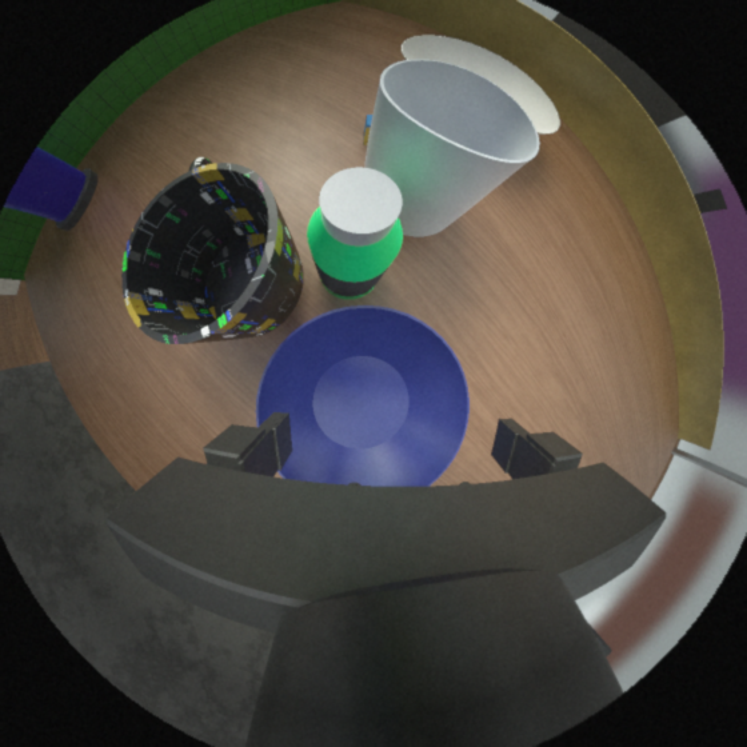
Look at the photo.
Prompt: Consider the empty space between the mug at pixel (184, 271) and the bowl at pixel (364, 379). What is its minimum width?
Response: 1.5cm

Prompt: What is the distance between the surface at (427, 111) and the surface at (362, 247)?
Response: 14.1cm

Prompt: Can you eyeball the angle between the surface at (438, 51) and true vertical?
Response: 38 deg

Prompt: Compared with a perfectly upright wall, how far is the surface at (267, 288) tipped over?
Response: 0 deg

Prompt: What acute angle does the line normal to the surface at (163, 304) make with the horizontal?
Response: 0 deg

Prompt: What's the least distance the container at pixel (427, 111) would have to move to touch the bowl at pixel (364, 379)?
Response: 6.7cm

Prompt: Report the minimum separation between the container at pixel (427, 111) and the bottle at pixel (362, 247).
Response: 2.2cm

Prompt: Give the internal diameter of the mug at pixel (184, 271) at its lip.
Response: 8.3cm

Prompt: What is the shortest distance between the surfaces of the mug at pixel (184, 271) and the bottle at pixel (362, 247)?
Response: 1.0cm

